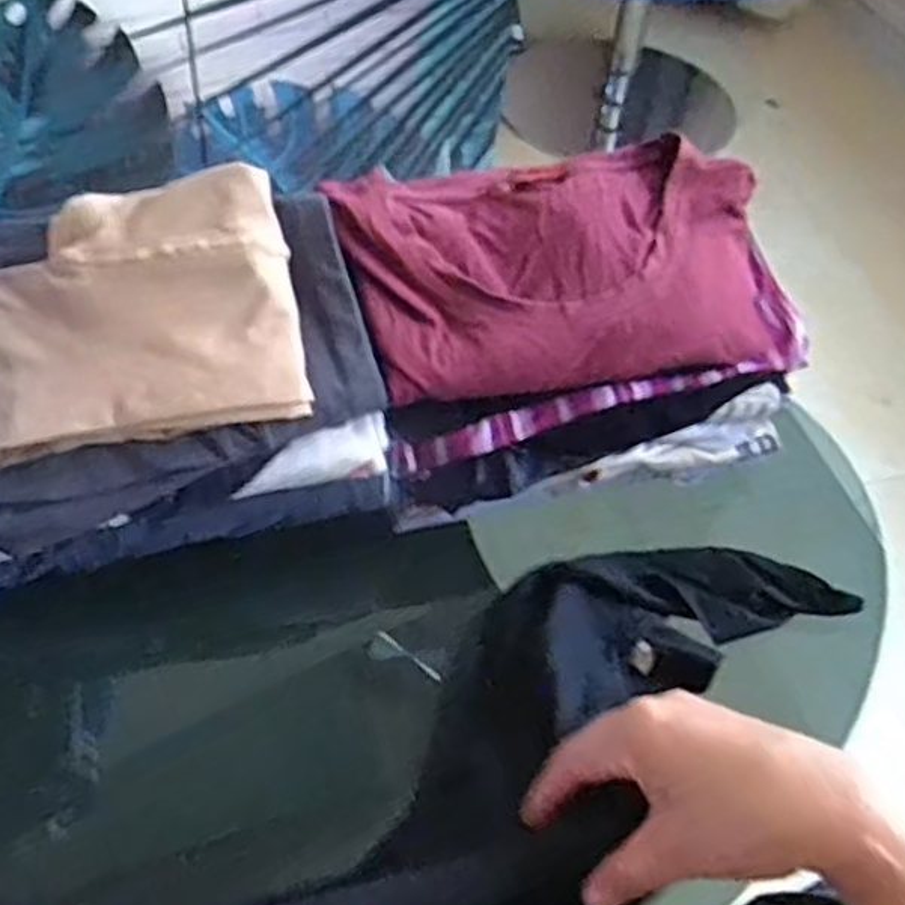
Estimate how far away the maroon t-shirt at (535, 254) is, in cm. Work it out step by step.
Edges: (359, 307), (758, 251)
Actual size ≈ 26.7 cm
Size in the image = sqrt((758 - 359)^2 + (307 - 251)^2) = 403 px
Focal length ≈ 910 px
Distance = focal length * actual size / size in the image = 910 * 26.7 / 403 = 60.3 cm
